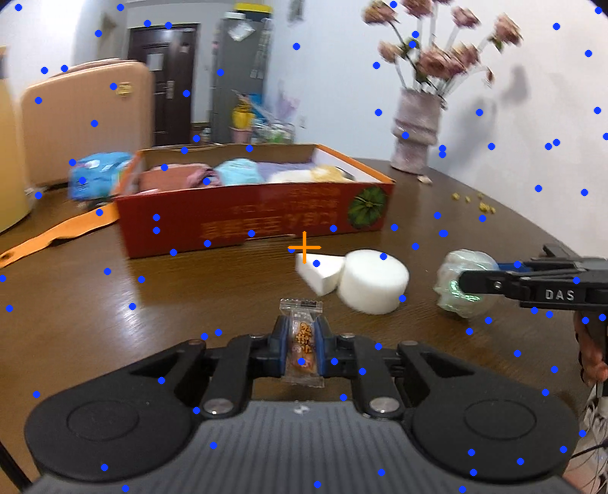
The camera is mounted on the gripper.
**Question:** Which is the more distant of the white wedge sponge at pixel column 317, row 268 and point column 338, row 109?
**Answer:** Point column 338, row 109

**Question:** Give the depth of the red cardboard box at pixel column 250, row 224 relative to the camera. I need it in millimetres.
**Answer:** 293mm

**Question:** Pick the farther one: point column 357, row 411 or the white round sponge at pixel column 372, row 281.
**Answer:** The white round sponge at pixel column 372, row 281

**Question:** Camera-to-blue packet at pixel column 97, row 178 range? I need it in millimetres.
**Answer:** 359mm

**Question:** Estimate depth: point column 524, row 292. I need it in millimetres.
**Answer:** 142mm

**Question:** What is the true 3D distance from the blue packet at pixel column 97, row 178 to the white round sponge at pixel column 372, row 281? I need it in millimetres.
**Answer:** 437mm

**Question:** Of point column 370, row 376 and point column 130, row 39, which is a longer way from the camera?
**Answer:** Point column 130, row 39

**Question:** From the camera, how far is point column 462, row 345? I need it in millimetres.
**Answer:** 208mm

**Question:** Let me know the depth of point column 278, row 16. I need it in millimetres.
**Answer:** 2095mm

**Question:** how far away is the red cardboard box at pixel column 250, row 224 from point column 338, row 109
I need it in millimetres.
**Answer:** 1433mm

